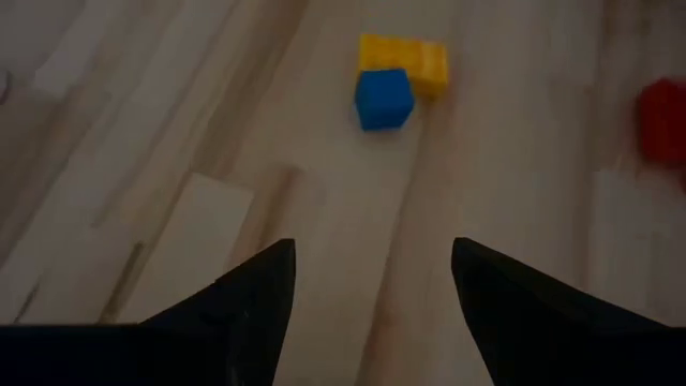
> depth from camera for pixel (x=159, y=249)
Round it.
20 cm
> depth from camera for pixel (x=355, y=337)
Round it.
21 cm
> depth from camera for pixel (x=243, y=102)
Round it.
24 cm
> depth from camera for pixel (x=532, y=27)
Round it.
30 cm
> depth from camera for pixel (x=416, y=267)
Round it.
22 cm
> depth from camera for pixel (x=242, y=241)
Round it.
21 cm
